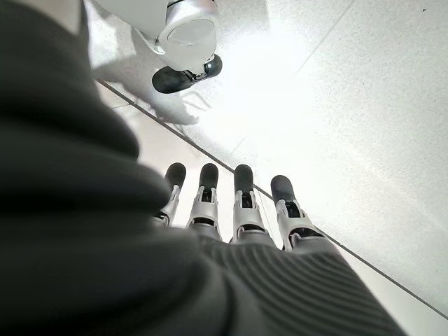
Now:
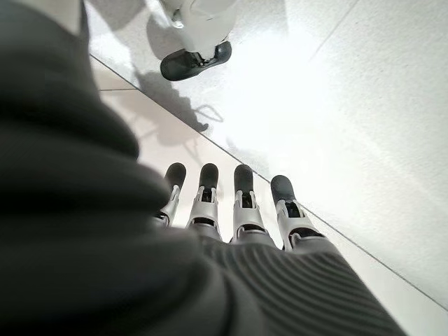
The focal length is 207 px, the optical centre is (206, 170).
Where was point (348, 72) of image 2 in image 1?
[332, 85]
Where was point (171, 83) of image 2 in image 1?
[164, 95]
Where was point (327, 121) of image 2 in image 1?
[313, 130]
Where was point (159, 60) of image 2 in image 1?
[150, 74]
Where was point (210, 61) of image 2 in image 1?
[201, 76]
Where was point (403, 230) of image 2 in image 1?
[383, 229]
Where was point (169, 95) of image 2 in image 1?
[161, 106]
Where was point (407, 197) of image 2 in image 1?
[386, 199]
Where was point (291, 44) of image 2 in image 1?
[278, 58]
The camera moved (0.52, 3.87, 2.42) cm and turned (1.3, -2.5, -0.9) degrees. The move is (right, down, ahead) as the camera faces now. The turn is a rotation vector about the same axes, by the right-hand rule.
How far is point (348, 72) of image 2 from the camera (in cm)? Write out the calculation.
Same point in image 1: (332, 85)
Lens distortion: small
With the camera's turn undone = (332, 85) rotated by (-1.3, 2.5, 0.9) degrees = (345, 90)
Shift in y = 90 - 72 = 18 px
Pixels from centre = 90 - 170 = -80 px
Depth = (focal length * move down - pixels from centre * move ahead) / shift = (207 * 3.87 - (-80) * 2.42) / 18 = (801.09 - (-193.6)) / 18 = 994.69 / 18 = 55.3 cm
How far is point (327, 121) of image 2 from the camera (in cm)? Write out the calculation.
Same point in image 1: (313, 130)
Lens distortion: small
With the camera's turn undone = (313, 130) rotated by (-1.3, 2.5, 0.9) degrees = (325, 136)
Shift in y = 136 - 121 = 15 px
Pixels from centre = 136 - 170 = -34 px
Depth = (focal length * move down - pixels from centre * move ahead) / shift = (207 * 3.87 - (-34) * 2.42) / 15 = (801.09 - (-82.28)) / 15 = 883.37 / 15 = 58.9 cm
